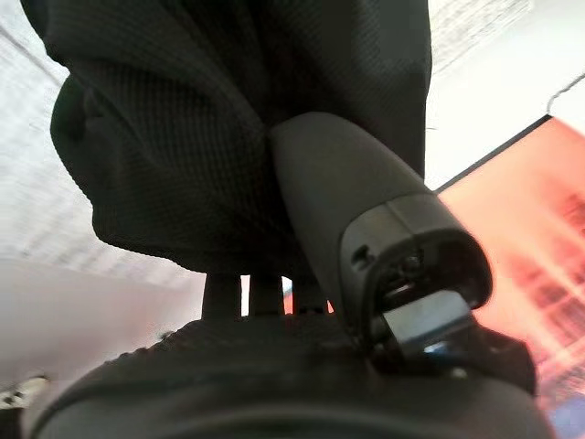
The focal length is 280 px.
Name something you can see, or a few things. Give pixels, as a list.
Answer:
- cloth (228, 120)

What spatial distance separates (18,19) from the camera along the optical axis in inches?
21.59
